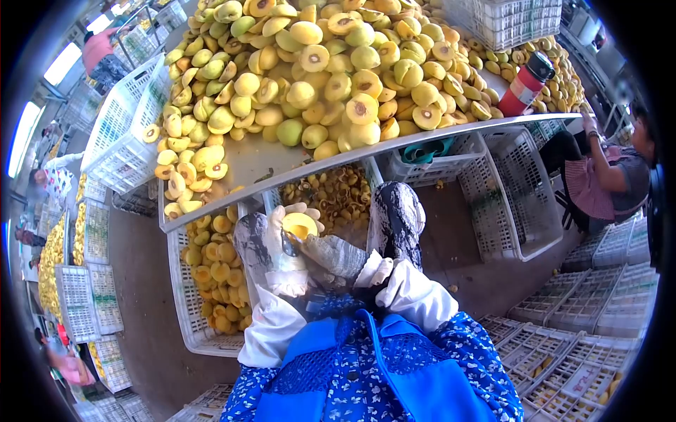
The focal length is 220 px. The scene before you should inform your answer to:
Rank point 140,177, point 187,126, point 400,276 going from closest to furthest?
point 400,276, point 187,126, point 140,177

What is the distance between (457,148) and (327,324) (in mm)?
824

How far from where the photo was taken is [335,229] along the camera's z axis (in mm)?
696

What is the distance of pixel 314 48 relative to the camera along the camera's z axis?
0.333 m

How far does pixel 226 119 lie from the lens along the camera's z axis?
0.448 m

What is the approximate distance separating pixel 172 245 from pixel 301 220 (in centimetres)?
62.6

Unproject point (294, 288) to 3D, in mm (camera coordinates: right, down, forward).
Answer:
(-66, 112, 327)

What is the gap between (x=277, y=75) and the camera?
16.53 inches

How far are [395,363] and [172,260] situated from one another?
779mm

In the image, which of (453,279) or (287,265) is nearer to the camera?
(287,265)

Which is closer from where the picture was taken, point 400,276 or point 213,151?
point 400,276

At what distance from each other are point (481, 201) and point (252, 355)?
3.085 feet

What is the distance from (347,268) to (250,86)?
44.0 cm

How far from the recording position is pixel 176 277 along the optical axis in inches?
23.82

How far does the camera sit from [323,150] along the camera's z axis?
1.541 feet

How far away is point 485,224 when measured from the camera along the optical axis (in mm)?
755

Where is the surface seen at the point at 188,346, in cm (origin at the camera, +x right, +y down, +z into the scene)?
(-53.1, 46.1, 54.1)

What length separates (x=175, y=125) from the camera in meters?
0.407

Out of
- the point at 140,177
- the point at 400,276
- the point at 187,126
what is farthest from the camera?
the point at 140,177

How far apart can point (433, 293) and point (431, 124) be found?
1.167 ft

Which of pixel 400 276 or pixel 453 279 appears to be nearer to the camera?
pixel 400 276

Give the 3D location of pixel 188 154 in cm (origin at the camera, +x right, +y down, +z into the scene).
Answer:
(-40.0, -17.3, 46.8)

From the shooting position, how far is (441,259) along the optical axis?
805mm
